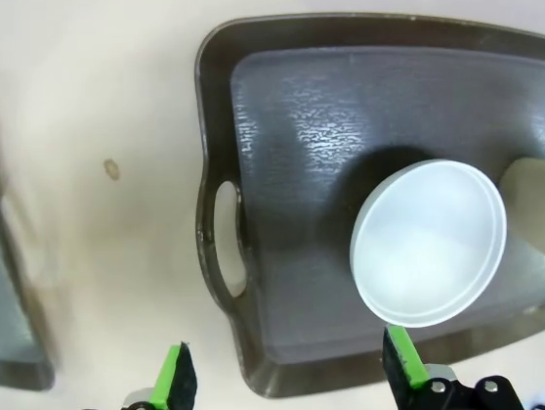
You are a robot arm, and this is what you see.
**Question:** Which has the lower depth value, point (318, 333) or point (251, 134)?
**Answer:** Point (251, 134) is nearer.

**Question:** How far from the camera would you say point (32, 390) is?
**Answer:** Somewhere near 26.3 cm.

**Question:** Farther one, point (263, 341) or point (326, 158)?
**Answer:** point (263, 341)

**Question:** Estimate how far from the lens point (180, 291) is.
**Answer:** 26.4 cm or so.

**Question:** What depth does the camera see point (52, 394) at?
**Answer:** The depth is 27.0 cm.

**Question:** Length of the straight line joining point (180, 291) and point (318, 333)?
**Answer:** About 12.7 cm apart.

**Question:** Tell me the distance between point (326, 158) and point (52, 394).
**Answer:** I get 34.2 cm.

